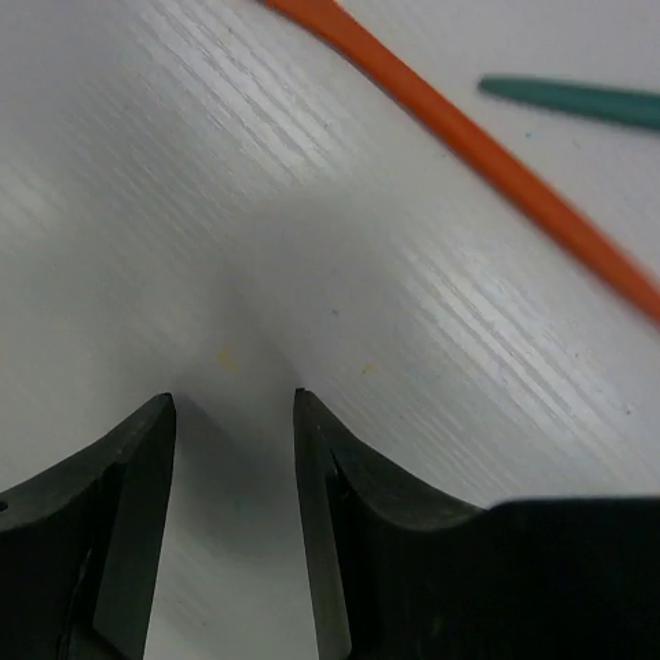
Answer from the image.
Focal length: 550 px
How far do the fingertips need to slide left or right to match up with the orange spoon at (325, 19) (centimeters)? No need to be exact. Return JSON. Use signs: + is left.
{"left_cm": -2}
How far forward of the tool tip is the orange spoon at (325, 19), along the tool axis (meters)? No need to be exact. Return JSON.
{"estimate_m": 0.05}
